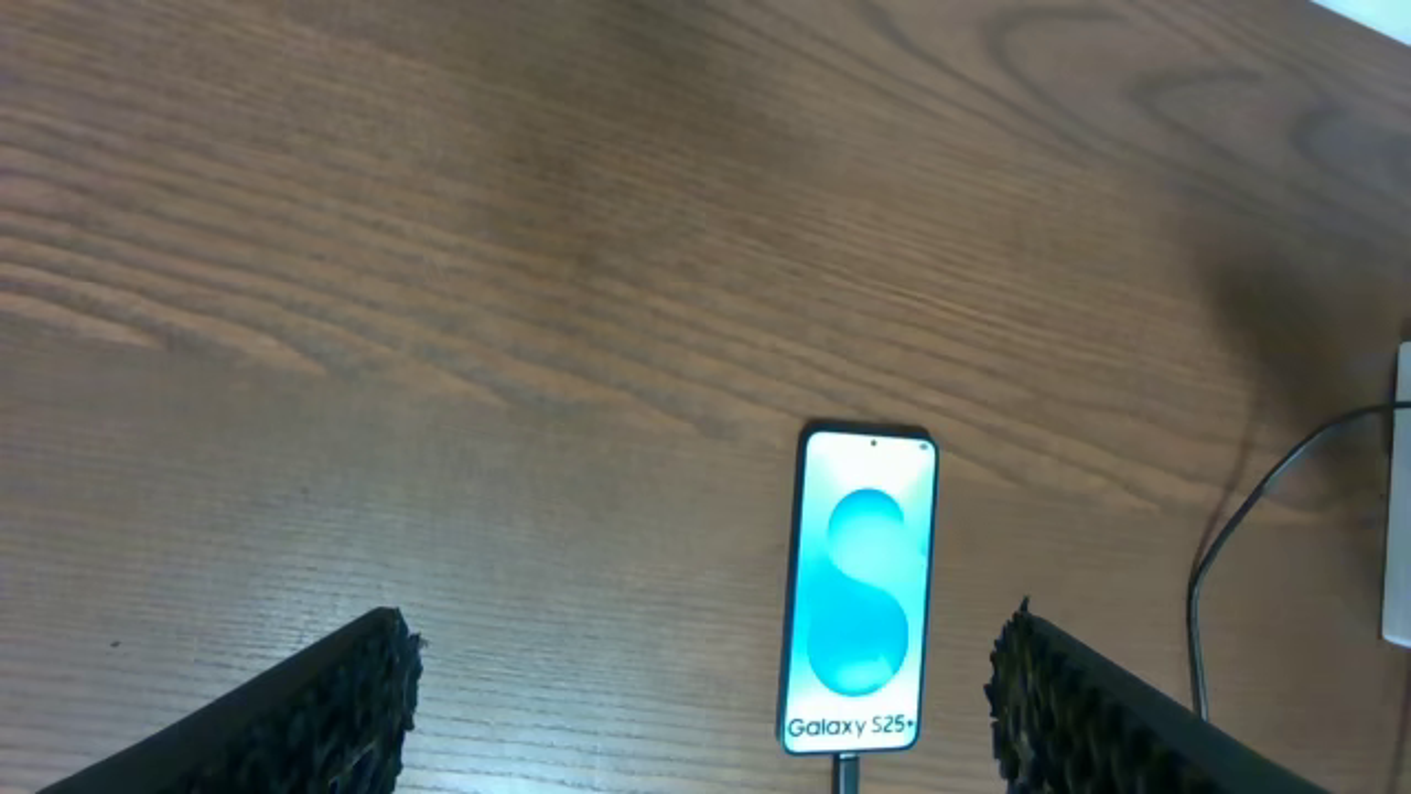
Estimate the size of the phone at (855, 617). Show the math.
True size: about 15.7 cm
Opposite edges: (846, 750), (869, 427)
Size in the image = sqrt((869 - 846)^2 + (750 - 427)^2) = 324 px
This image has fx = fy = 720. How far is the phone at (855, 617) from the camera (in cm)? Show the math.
Distance from the camera = focal length * true size / size in the image = 720 * 15.7 / 324 = 34.9 cm
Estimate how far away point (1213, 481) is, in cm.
43.4
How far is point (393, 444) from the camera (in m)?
0.299
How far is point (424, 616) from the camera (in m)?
0.300
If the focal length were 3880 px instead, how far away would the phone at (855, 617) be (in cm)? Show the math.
Distance from the camera = focal length * true size / size in the image = 3880 * 15.7 / 324 = 188.0 cm
